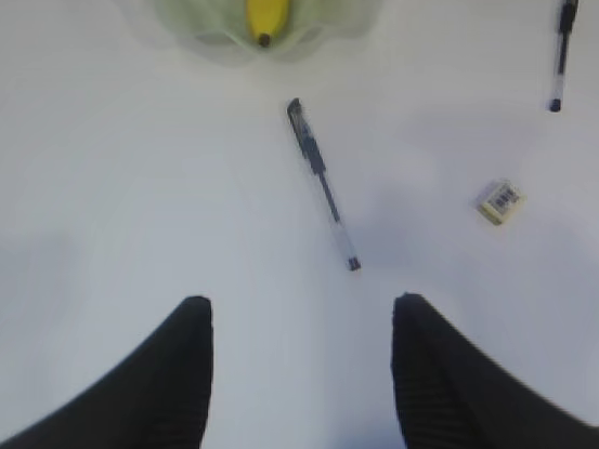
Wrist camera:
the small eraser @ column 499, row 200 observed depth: 16.7 inches
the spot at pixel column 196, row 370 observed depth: 4.1 inches
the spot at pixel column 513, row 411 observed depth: 3.0 inches
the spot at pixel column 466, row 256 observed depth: 16.6 inches
